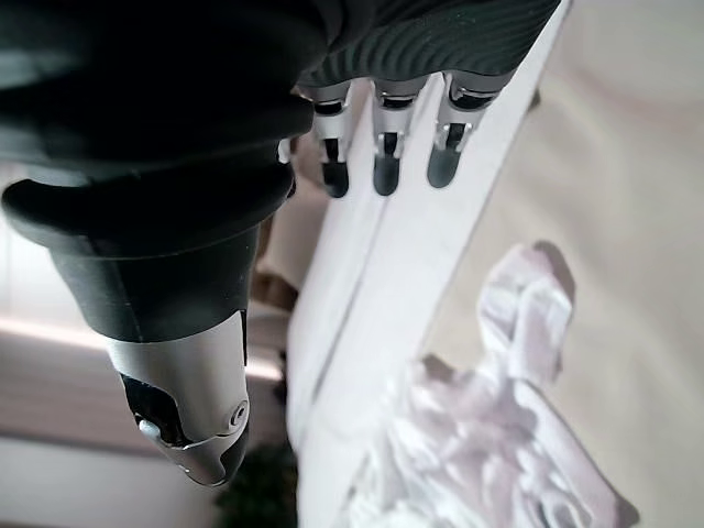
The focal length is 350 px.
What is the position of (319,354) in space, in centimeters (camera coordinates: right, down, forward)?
(-4.4, 19.5, 90.1)

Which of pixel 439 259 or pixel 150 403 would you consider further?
pixel 439 259

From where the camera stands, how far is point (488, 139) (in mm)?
521

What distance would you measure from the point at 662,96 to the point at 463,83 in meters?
0.35

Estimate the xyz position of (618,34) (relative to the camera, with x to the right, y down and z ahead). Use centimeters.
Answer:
(30.2, -26.2, 36.9)

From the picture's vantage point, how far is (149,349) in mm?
60

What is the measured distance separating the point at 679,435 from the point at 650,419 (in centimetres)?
1.9

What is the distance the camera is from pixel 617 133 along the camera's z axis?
344mm

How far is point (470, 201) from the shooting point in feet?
1.71

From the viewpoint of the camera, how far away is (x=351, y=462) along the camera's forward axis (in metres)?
0.64

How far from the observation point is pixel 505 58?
9.3 centimetres

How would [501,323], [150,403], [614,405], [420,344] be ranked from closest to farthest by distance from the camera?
[150,403] < [614,405] < [501,323] < [420,344]

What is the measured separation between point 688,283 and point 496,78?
0.924 ft

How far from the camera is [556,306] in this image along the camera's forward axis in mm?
354

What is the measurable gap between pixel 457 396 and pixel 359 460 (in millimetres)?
272

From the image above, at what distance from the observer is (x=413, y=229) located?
0.65 meters

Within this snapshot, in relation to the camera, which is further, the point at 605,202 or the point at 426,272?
the point at 426,272

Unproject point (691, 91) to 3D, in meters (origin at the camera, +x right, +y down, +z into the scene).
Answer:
(0.304, -0.161, 0.292)

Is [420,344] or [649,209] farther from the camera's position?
[420,344]

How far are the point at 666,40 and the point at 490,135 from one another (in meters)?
0.22

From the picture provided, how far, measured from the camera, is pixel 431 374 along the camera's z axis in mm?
497

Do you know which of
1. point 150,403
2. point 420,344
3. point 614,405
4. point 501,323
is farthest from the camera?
point 420,344

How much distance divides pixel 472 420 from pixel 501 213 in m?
0.26
